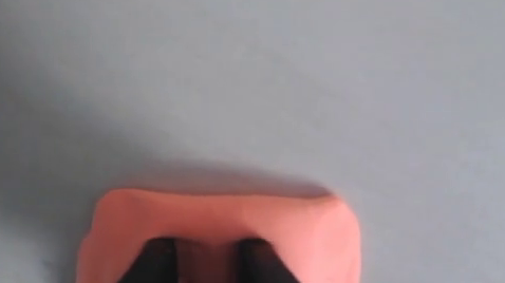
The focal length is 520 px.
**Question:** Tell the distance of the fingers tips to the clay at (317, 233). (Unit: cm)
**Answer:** 2.7

